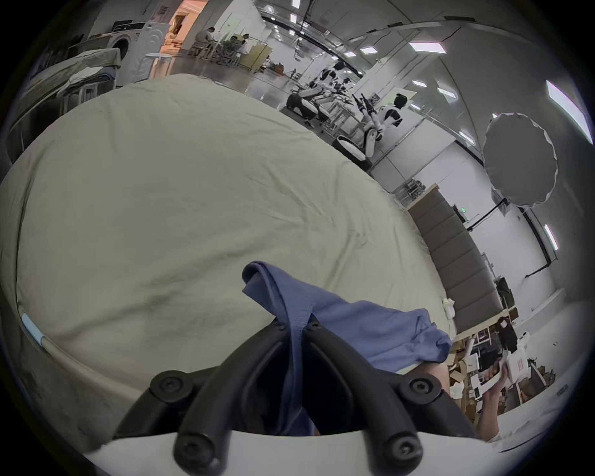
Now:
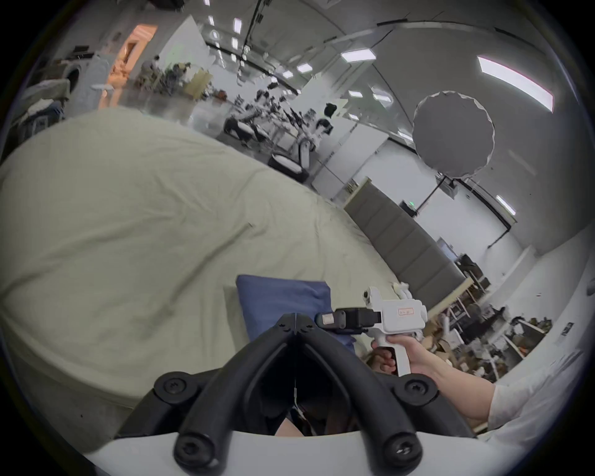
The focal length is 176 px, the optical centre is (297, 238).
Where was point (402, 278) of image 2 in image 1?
[450, 294]
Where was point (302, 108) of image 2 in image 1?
[367, 93]
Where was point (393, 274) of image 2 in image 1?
[444, 289]
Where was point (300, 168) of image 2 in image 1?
[364, 156]
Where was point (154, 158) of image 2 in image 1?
[253, 142]
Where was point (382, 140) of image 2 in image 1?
[448, 142]
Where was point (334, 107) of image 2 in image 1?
[404, 99]
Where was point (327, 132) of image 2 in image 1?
[396, 124]
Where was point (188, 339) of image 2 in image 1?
hidden
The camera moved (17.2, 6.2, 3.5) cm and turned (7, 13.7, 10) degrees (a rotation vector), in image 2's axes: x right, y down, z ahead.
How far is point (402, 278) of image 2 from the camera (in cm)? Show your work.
In image 1: (450, 294)
Lens distortion: too large to triangulate
Depth by eye: about 99.3 cm
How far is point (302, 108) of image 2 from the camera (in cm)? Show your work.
In image 1: (367, 93)
Lens distortion: too large to triangulate
Depth by eye: about 505.0 cm
